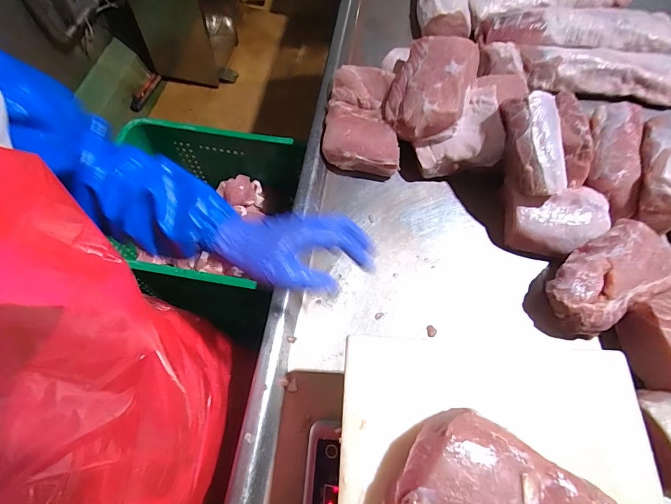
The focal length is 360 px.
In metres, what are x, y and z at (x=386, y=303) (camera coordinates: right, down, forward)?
(0.079, 0.080, 0.559)

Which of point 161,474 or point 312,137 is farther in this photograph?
point 312,137

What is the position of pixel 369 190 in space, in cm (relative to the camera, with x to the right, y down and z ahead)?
(6.1, -11.0, 64.4)

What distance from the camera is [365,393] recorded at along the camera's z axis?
1.202 feet

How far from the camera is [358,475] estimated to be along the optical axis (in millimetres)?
333

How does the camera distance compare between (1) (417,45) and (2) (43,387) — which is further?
(1) (417,45)

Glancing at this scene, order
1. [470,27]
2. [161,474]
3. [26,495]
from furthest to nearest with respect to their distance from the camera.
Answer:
[470,27], [161,474], [26,495]

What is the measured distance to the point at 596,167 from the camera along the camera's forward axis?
22.58 inches

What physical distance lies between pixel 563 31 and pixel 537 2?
10.6 centimetres

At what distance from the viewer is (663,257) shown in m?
0.520

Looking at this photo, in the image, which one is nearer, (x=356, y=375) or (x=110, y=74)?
(x=356, y=375)

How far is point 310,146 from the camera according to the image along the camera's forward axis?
65.2 centimetres

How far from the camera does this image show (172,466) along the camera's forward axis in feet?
0.955

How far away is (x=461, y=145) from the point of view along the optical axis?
59.7 cm

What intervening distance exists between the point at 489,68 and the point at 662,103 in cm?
35.3

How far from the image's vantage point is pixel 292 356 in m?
0.526

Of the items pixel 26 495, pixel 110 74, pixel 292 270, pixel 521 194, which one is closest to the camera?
pixel 26 495

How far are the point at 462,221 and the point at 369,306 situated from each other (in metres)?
0.222

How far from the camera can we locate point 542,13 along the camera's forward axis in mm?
736

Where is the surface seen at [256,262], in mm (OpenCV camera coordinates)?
(-78, 10, 354)

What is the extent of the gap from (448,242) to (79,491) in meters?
0.545

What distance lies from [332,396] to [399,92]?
49.6cm

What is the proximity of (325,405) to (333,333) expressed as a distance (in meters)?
0.102
